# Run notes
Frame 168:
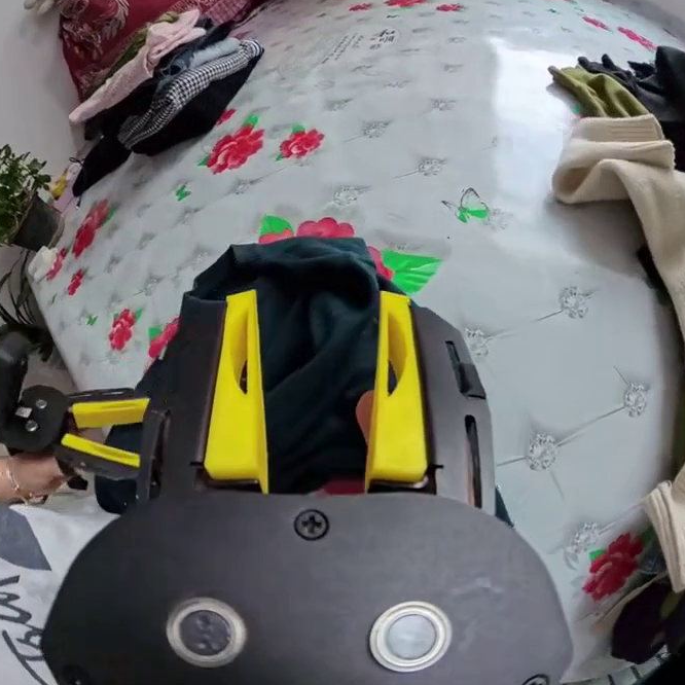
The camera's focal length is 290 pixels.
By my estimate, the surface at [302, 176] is 43.0 centimeters from the camera.
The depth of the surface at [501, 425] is 27.4 centimeters.
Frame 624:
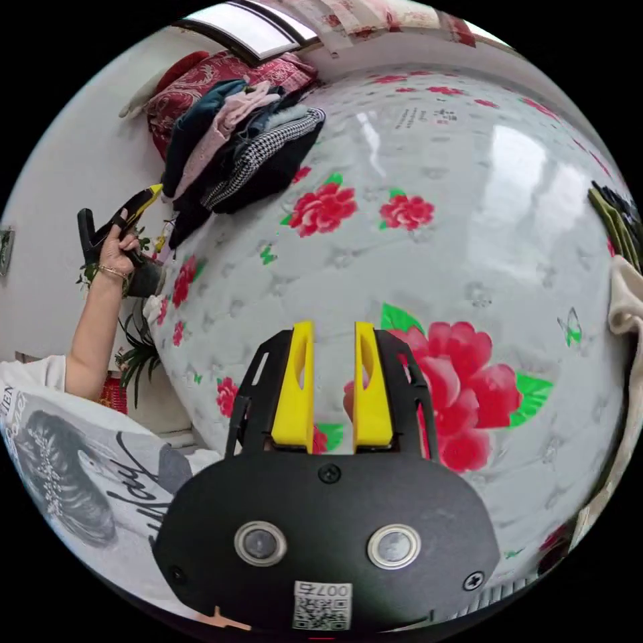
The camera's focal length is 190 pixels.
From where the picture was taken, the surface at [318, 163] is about 41.2 centimeters away.
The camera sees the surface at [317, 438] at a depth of 26.3 centimeters.
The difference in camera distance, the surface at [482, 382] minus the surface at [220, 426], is -18.7 centimeters.
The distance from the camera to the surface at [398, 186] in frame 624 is 28.6 centimeters.
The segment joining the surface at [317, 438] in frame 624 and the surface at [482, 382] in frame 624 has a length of 24.6 centimeters.
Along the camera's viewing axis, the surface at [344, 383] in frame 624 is 26.3 centimeters out.
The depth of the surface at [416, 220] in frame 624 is 26.0 centimeters.
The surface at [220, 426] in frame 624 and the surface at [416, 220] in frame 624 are 57.5 centimeters apart.
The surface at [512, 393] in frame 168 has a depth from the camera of 27.8 centimeters.
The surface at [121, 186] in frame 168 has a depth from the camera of 66.0 centimeters.
